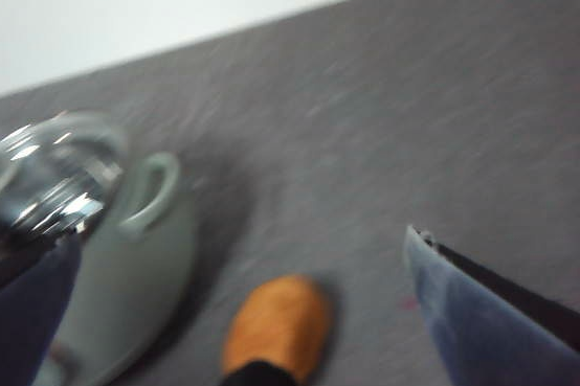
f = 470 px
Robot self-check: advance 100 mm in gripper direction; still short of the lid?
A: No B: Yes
B
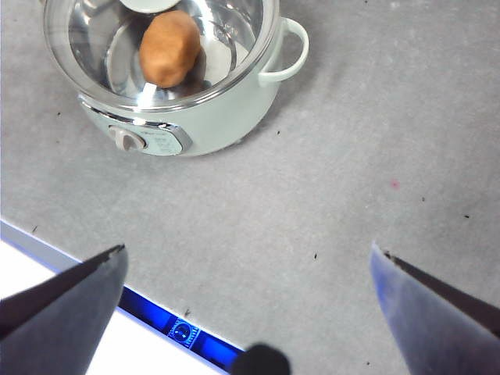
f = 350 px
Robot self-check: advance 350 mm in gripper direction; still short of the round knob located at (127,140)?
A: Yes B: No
B
